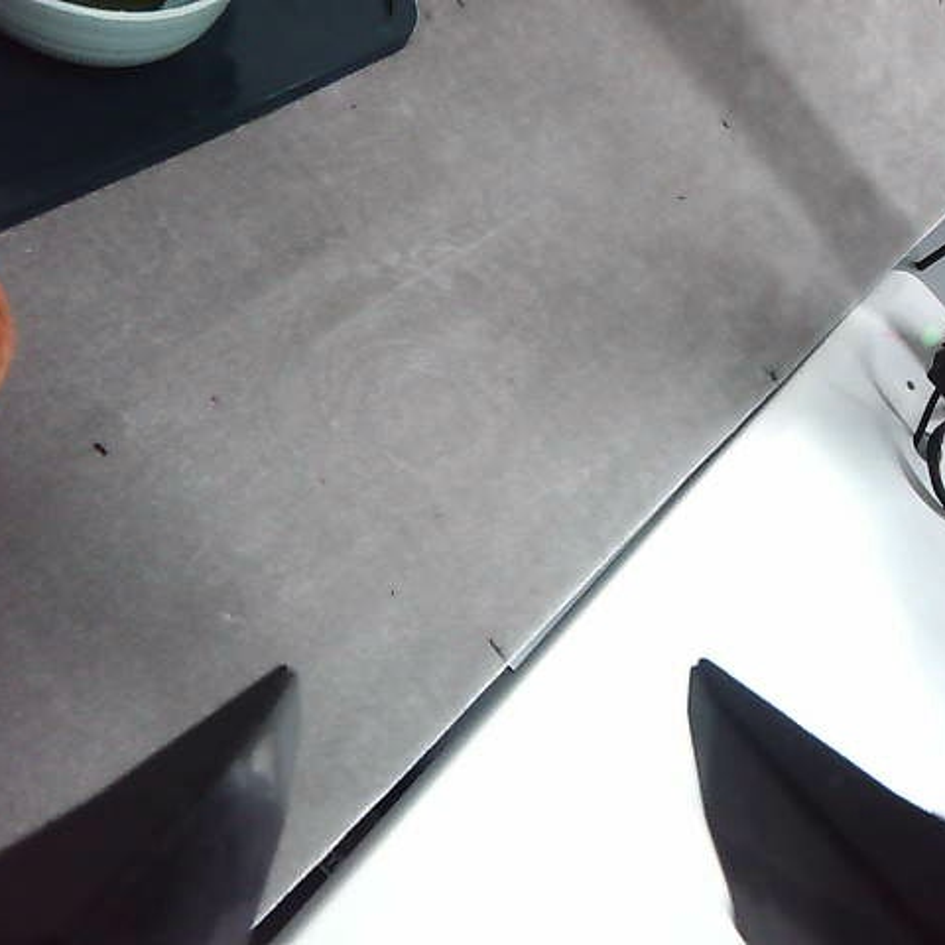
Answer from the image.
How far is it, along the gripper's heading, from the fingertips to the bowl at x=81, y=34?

0.247 metres

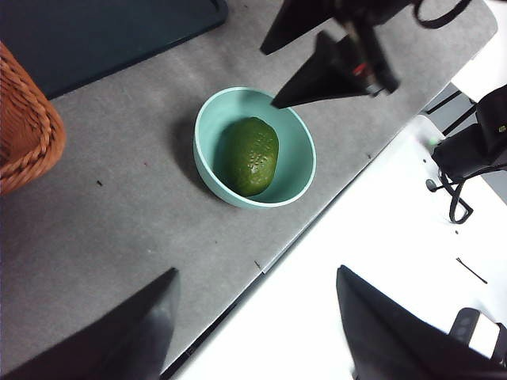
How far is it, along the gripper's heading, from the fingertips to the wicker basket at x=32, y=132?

0.140 metres

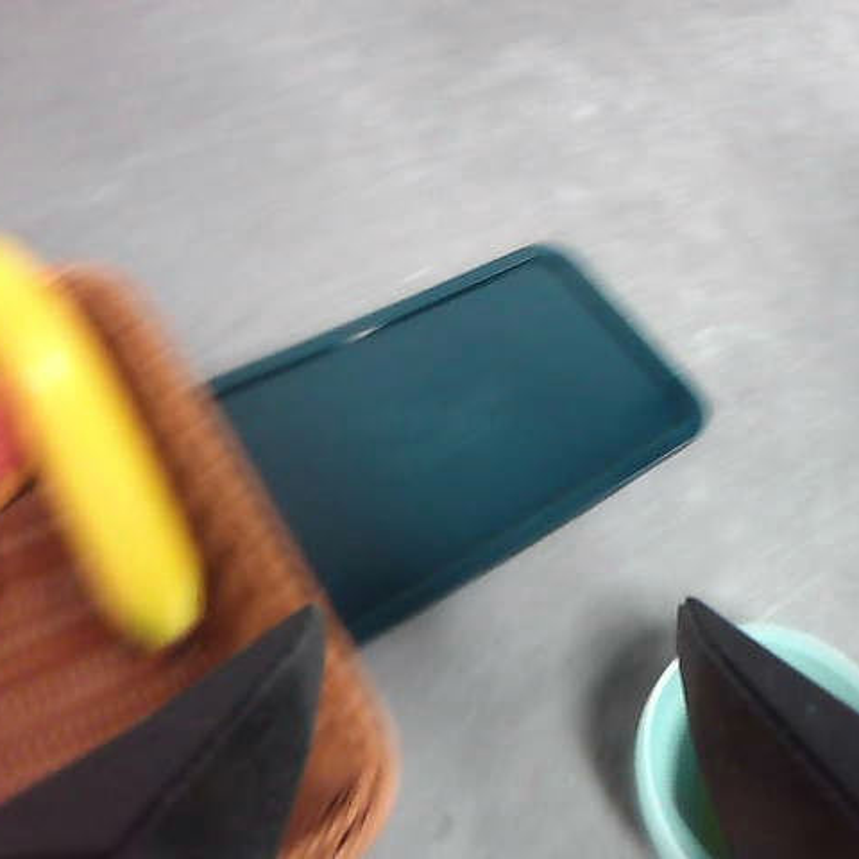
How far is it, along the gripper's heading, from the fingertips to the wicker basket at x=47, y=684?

0.174 metres

